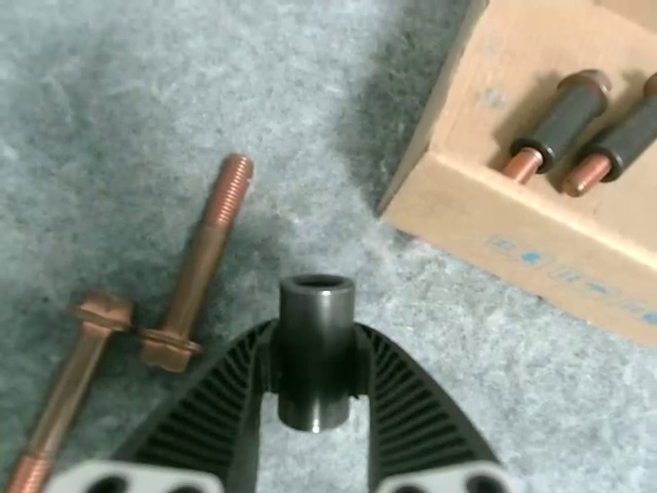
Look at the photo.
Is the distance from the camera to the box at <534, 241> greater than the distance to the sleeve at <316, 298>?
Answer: yep
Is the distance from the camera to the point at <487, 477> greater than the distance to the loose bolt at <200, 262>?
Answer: nope
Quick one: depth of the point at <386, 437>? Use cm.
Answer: It's roughly 8.5 cm from the lens.
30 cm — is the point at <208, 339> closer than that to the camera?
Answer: yep
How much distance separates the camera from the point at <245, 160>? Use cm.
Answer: It's 15.9 cm away.
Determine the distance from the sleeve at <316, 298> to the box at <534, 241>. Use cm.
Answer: I'd say 6.7 cm.
